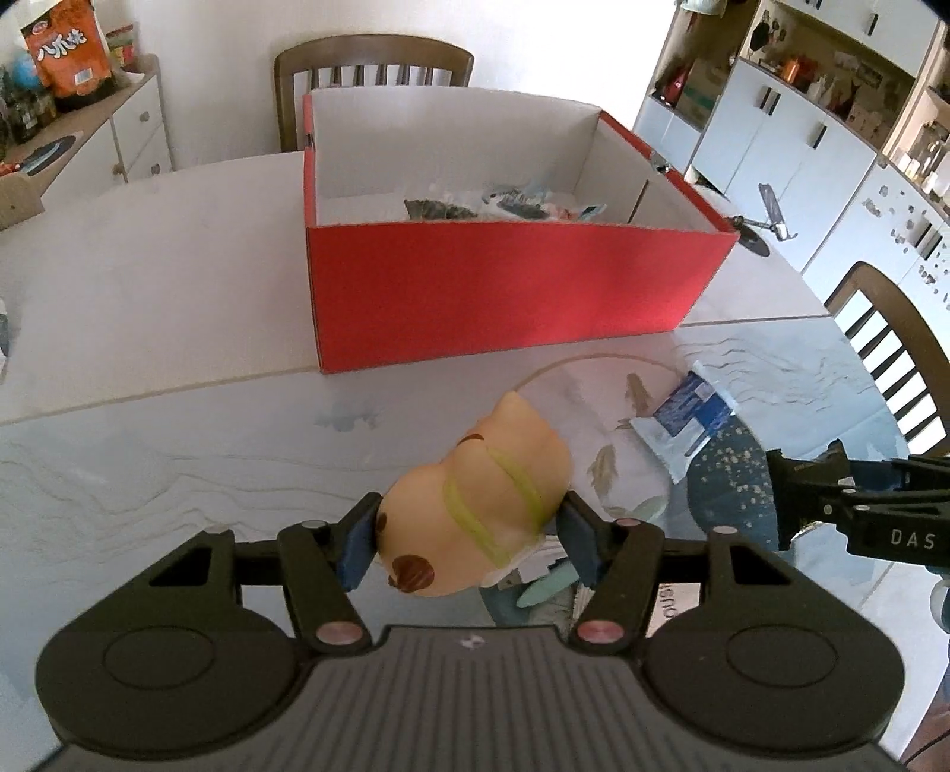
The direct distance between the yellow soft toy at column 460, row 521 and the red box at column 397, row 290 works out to 138 mm.
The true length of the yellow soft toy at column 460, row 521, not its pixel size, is 61 mm.
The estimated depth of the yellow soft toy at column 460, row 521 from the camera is 108 mm.
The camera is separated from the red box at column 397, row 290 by 213 mm.
